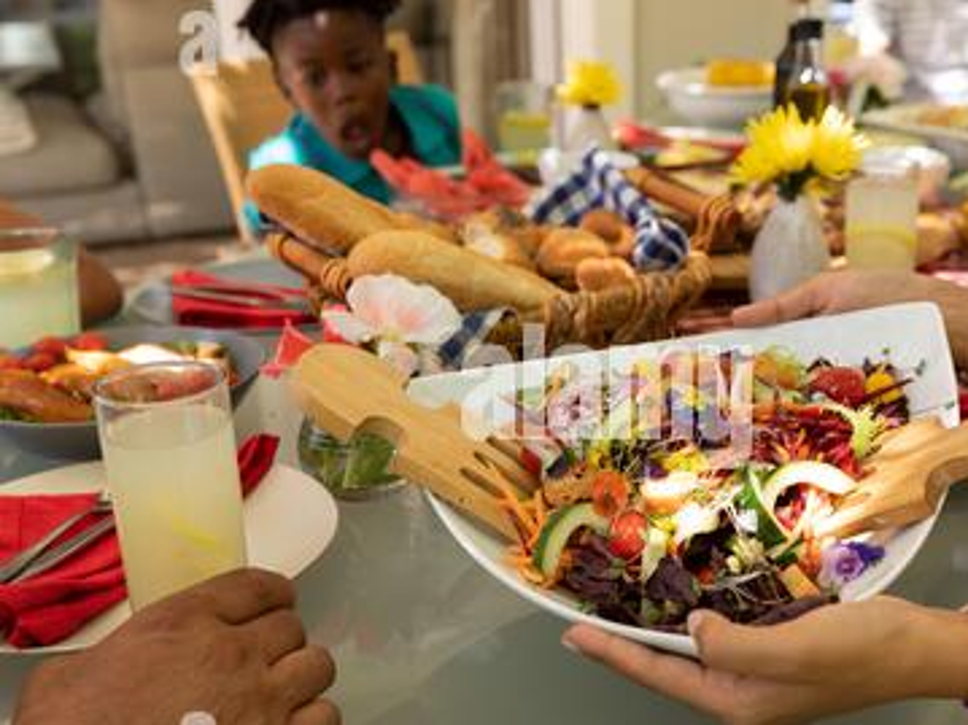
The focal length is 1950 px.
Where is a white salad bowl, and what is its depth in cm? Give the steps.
Pixel: (810, 343)
Edges: (432, 499), (955, 375)
Apparent size = √((955 − 432)² + (499 − 375)²) = 537 px
True size ≈ 31.7 cm
Distance from the camera = focal length × true size ÷ apparent size = 1950 × 31.7 ÷ 537 = 115.1 cm
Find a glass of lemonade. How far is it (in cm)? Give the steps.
Pixel: (171, 475)
Edges: (160, 365), (182, 588)
Apparent size = √((182 − 160)² + (588 − 365)²) = 224 px
True size ≈ 11.6 cm
Distance from the camera = focal length × true size ÷ apparent size = 1950 × 11.6 ÷ 224 = 101.0 cm
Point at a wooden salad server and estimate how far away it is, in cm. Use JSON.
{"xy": [966, 454], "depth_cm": 99.5}
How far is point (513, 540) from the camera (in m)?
1.011
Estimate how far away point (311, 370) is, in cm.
102.9
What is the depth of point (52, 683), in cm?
92.2
